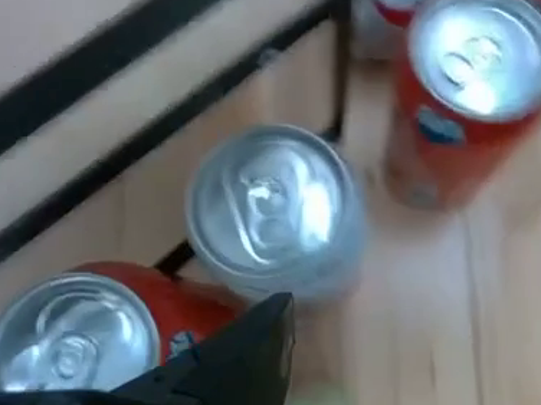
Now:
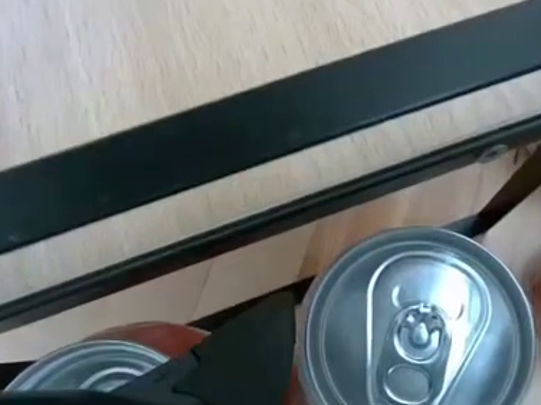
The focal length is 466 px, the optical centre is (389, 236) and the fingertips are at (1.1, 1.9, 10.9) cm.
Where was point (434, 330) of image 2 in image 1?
[277, 191]
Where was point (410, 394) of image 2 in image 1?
[279, 240]
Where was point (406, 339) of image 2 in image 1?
[261, 205]
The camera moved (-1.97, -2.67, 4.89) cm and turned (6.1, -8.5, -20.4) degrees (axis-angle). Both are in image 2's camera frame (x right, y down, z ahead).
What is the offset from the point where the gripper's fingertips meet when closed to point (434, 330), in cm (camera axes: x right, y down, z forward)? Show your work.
Same point in image 1: (277, 191)
Lens distortion: small
Corrected for the turn = (277, 191) rotated by (-6.1, 8.5, 20.4) degrees = (361, 217)
Disparity in y = 217 - 330 = -113 px
Pixels from centre = 217 - 236 = -19 px
Depth = (focal length · move down - pixels from centre · move ahead) / disparity = (466 · (-2.67) - (-19) · 4.89) / (-113) = (-1244.22 - (-92.91)) / (-113) = -1151.31 / (-113) = 10.2 cm
Right of the camera = (x - centre x) · depth / focal length = (434 - 389) · 10.2 / 466 = 1.0 cm
Down from the camera = (y - centre y) · depth / focal length = (330 - 236) · 10.2 / 466 = 2.1 cm
From the fingertips = (right, down, depth) - fingertips = (1.0, 2.1, 10.2) - (1.1, 1.9, 10.9) = (-0.1, 0.2, -0.7) cm
Between the fingers? yes
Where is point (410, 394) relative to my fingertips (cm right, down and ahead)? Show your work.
Same point in image 1: (279, 240)
Lens distortion: small
Corrected for the turn = (279, 240) rotated by (-6.1, 8.5, 20.4) degrees = (345, 262)
Disparity in y = 262 - 394 = -132 px
Pixels from centre = 262 - 236 = 26 px
Depth = (focal length · move down - pixels from centre · move ahead) / disparity = (466 · (-2.67) - 26 · 4.89) / (-132) = (-1244.22 - 127.14) / (-132) = -1371.36 / (-132) = 10.4 cm
Right of the camera = (x - centre x) · depth / focal length = (410 - 389) · 10.4 / 466 = 0.5 cm
Down from the camera = (y - centre y) · depth / focal length = (394 - 236) · 10.4 / 466 = 3.5 cm
From the fingertips = (right, down, depth) - fingertips = (0.5, 3.5, 10.4) - (1.1, 1.9, 10.9) = (-0.6, 1.6, -0.5) cm
Between the fingers? maybe
